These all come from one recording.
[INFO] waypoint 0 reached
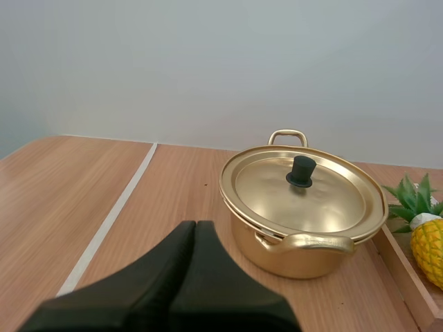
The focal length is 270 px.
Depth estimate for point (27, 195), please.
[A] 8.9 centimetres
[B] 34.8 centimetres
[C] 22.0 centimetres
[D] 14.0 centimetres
[B]
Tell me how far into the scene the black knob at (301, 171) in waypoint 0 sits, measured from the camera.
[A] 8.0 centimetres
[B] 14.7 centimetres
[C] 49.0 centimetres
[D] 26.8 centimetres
[D]
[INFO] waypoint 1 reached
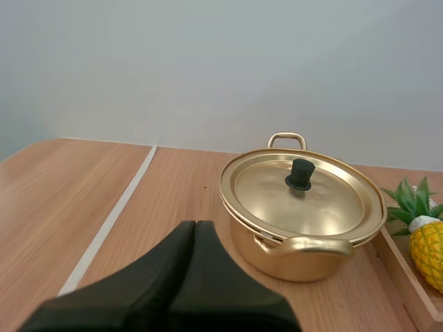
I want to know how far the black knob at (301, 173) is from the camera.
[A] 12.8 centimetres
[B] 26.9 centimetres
[B]
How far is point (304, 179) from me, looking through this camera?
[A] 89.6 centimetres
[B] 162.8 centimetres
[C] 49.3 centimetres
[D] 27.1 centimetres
[D]
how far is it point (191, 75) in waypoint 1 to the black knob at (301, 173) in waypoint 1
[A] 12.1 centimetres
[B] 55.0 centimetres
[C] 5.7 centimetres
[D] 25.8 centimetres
[D]
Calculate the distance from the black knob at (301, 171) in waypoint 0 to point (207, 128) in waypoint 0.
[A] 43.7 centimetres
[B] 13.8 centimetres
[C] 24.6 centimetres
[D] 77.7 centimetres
[C]
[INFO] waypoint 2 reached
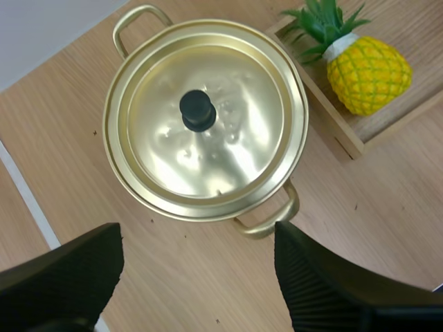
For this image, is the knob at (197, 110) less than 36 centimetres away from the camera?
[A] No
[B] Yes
[B]
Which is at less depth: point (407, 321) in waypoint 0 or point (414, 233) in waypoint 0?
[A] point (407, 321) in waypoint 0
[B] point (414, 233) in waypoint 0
[A]
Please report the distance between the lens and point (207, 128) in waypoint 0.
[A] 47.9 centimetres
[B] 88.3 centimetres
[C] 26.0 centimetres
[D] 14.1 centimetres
[A]
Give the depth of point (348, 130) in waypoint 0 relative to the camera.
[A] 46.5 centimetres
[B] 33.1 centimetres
[A]
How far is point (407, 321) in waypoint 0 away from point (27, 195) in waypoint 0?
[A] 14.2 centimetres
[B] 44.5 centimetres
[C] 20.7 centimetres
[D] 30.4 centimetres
[B]
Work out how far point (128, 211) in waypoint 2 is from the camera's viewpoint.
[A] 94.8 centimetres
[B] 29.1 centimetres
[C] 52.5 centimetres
[B]
